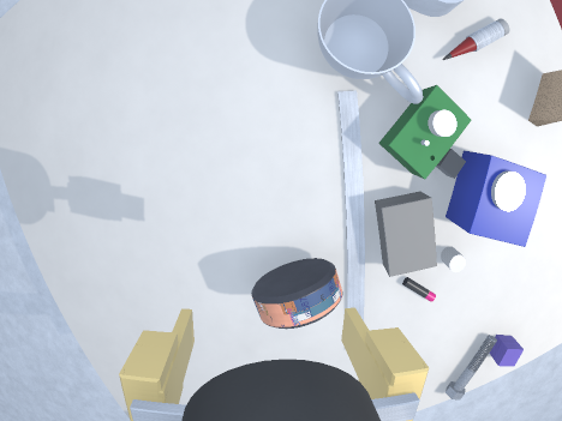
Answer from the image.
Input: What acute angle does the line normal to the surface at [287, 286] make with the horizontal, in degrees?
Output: 0 deg
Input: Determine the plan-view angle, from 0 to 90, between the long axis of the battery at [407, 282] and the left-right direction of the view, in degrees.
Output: 32 deg
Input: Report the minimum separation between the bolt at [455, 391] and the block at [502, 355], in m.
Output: 0.007 m
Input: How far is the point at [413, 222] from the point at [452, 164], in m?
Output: 0.071 m
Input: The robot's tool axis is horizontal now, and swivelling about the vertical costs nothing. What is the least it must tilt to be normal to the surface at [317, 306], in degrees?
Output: 62 deg
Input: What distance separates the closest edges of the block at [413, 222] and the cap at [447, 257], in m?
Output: 0.018 m
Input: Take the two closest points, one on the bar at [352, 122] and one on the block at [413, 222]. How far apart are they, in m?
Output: 0.012 m
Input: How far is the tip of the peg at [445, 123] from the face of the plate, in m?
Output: 0.013 m
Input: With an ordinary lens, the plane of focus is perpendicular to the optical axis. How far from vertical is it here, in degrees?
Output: 76 deg
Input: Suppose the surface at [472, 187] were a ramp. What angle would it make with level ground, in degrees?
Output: 90 deg
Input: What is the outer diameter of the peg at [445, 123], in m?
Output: 0.024 m
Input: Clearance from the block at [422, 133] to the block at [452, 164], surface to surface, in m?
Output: 0.010 m
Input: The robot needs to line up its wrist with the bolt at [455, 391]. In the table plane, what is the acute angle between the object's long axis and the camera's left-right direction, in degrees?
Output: 70 deg
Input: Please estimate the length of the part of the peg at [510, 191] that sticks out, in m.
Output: 0.007 m
